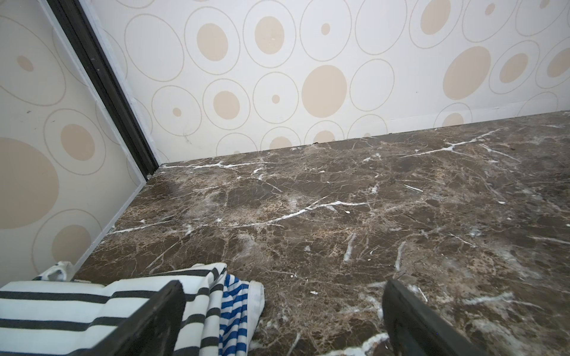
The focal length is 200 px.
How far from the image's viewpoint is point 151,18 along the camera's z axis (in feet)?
1.182

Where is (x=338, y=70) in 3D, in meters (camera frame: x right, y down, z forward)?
(0.121, -0.219, 0.434)

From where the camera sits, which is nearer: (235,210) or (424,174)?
(235,210)

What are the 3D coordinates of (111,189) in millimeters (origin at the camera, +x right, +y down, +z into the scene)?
(-336, 21, 392)

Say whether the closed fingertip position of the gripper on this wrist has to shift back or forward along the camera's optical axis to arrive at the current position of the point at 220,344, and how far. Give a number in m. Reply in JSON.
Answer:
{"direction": "forward", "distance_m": 0.067}

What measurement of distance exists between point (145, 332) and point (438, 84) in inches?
24.77

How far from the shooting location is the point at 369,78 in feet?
1.473

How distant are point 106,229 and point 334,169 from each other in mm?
434

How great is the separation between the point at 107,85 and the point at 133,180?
0.186 m

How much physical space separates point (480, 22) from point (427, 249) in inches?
19.27

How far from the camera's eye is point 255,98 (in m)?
0.447

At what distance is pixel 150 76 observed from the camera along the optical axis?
40.5 cm

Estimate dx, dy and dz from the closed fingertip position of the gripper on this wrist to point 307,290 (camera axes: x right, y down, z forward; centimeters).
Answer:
(2.5, 5.8, 10.9)

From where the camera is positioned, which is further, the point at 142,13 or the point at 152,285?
the point at 142,13

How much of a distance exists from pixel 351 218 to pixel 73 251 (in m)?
0.424

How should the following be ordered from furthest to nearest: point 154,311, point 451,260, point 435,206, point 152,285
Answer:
point 435,206 > point 451,260 > point 152,285 > point 154,311

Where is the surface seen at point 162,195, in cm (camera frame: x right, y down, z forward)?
(-21.7, 3.1, 36.1)

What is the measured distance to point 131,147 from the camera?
442 mm

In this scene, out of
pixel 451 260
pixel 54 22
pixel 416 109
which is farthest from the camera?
pixel 416 109

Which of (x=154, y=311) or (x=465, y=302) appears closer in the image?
(x=154, y=311)

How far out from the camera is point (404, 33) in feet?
1.353

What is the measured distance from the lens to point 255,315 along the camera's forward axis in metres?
0.178

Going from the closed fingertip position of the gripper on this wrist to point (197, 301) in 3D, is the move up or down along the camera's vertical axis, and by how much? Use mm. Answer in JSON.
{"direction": "down", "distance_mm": 39}

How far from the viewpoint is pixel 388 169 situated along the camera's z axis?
1.177 feet

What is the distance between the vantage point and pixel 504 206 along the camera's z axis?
26.5 cm

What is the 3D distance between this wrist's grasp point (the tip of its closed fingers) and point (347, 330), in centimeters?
12.2

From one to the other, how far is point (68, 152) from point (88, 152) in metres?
0.036
